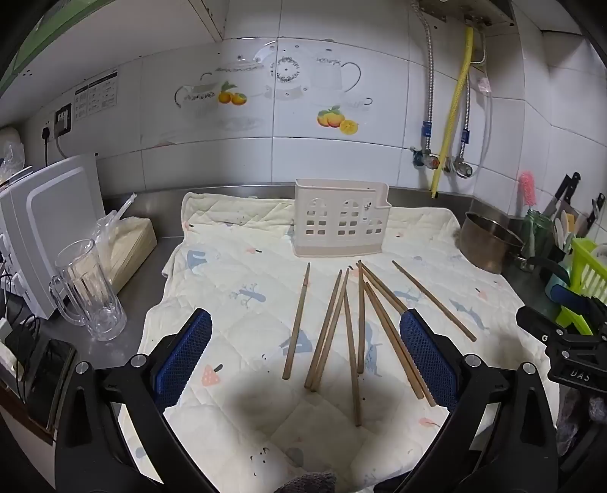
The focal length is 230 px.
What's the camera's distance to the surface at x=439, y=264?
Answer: 45.8 centimeters
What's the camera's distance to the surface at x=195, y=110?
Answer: 41.9 centimeters
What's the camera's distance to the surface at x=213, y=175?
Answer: 50.2 centimeters
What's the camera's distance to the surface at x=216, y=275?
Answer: 38.7 centimeters
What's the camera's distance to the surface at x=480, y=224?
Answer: 53.1 centimeters
